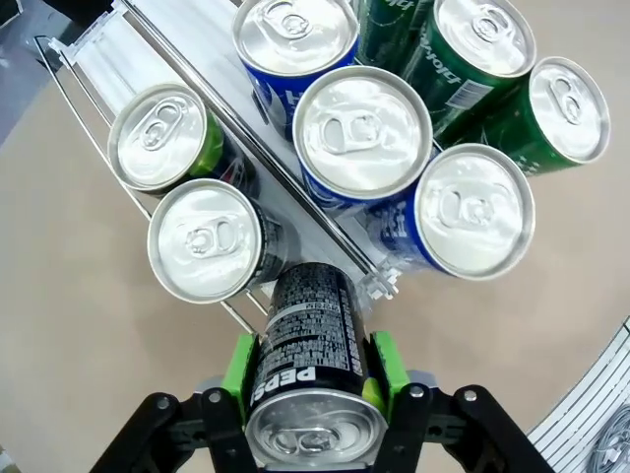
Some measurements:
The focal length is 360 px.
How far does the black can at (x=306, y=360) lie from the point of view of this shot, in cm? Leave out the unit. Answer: 11.9
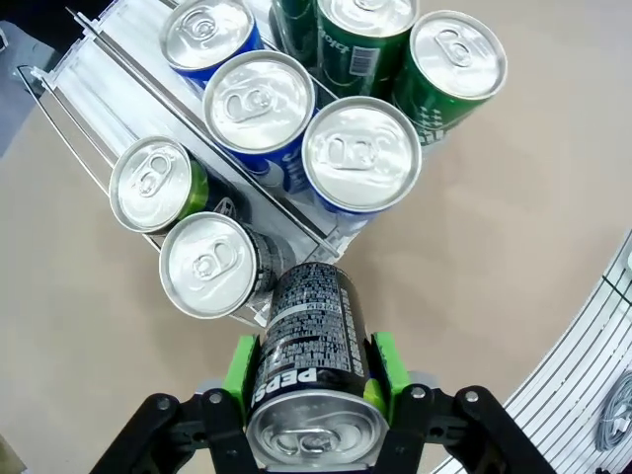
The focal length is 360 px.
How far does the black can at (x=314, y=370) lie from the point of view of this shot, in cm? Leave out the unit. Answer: 11.4
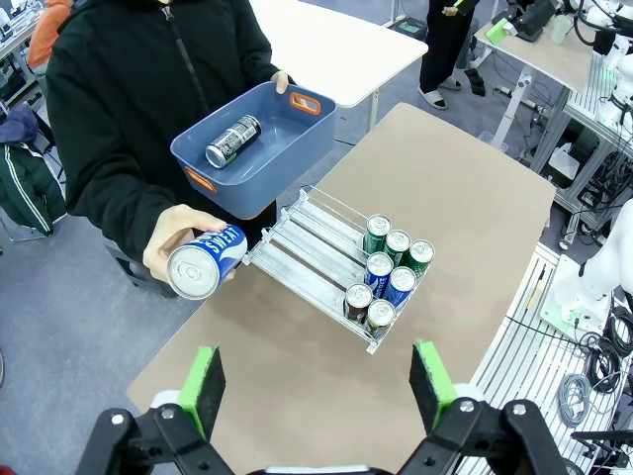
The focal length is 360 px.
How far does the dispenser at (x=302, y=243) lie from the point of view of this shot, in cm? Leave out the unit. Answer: 86.6
